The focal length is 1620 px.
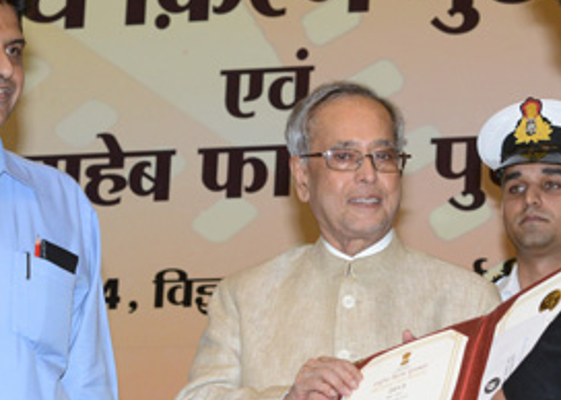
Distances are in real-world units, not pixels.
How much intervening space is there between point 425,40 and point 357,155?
2.80m

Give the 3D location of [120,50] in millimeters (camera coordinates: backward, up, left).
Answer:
(-6338, 582, 622)

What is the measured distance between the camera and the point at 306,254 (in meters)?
3.31

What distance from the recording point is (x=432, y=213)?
578 cm

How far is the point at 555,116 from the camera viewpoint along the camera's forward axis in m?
4.46

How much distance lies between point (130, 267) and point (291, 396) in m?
3.23

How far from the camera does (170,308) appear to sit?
602 cm

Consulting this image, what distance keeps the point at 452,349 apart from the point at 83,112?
145 inches

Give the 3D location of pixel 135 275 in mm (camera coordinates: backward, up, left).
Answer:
(-6102, -284, 547)

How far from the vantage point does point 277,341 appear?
10.4ft

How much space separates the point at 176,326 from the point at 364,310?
9.57 feet

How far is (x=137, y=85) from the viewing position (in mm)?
6277

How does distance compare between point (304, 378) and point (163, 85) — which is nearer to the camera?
point (304, 378)

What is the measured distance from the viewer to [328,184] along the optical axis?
3228mm

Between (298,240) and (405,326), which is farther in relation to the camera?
(298,240)

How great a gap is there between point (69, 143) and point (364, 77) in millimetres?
1195

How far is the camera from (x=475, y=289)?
125 inches

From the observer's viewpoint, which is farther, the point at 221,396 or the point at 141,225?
the point at 141,225

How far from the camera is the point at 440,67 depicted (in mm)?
5908

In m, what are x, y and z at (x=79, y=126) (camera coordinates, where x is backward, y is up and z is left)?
(-6.30, 0.28, 0.78)

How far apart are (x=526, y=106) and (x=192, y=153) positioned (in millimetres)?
1938
